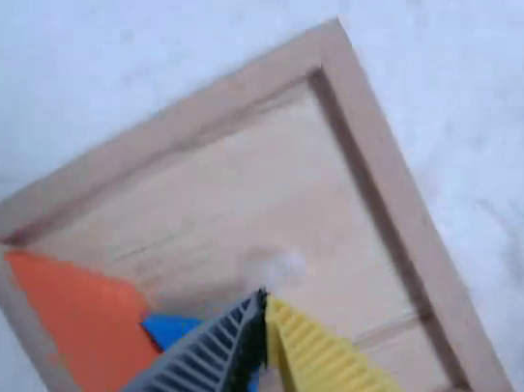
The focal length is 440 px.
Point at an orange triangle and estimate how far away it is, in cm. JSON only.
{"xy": [82, 312], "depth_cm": 14.7}
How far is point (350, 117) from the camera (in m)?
0.139
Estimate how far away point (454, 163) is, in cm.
14.1
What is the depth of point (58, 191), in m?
0.145
